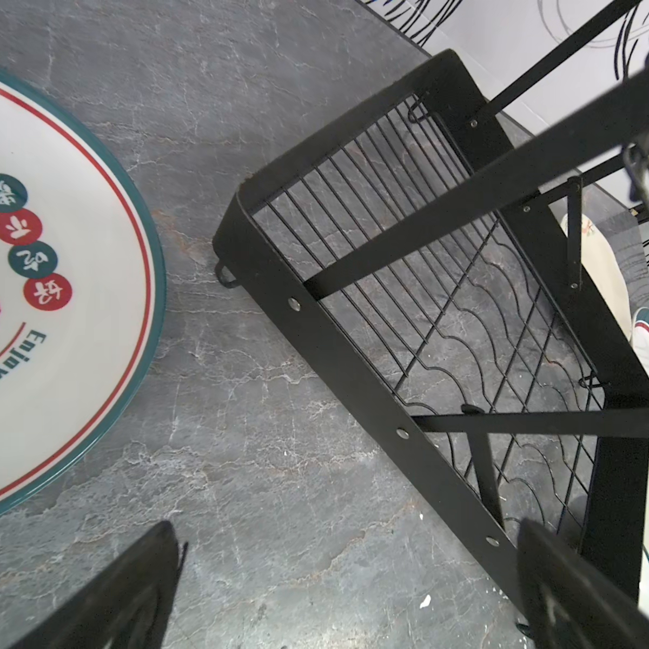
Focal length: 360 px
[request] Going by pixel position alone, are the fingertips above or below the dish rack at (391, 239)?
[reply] below
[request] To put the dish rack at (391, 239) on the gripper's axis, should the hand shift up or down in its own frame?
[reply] up
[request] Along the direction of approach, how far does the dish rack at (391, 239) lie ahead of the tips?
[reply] 0.067 metres
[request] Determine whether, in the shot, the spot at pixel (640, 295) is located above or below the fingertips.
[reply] above
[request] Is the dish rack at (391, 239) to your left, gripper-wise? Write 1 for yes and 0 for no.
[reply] 0
